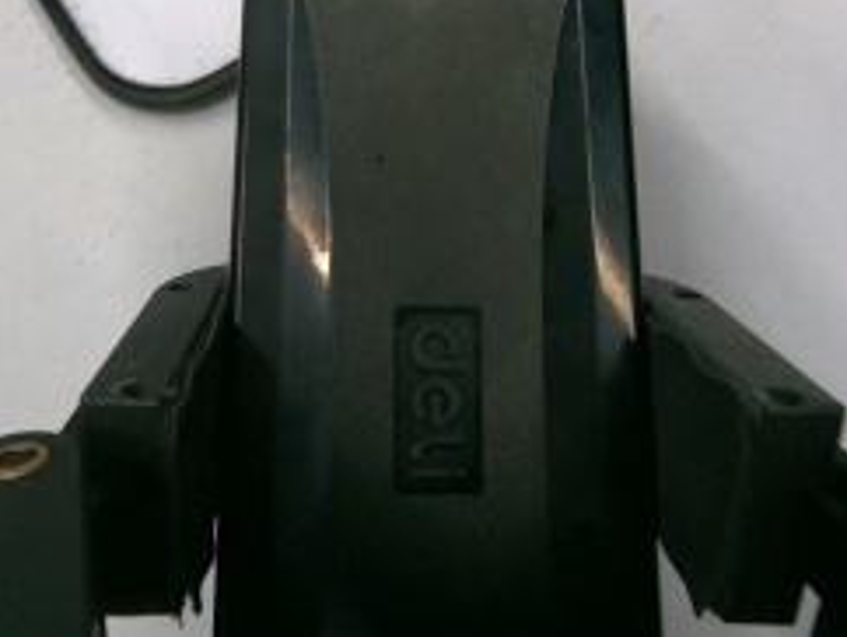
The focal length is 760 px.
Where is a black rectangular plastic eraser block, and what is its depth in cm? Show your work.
Position in the image: (435, 558)
Endpoints: (236, 302), (635, 302)
Size in the image = 635 - 236 = 399 px
Physical size ≈ 4.1 cm
Depth = focal length · physical size / size in the image = 760 · 4.1 / 399 = 7.8 cm
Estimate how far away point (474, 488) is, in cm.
7.3
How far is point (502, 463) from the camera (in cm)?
7.4
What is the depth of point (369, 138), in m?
0.080
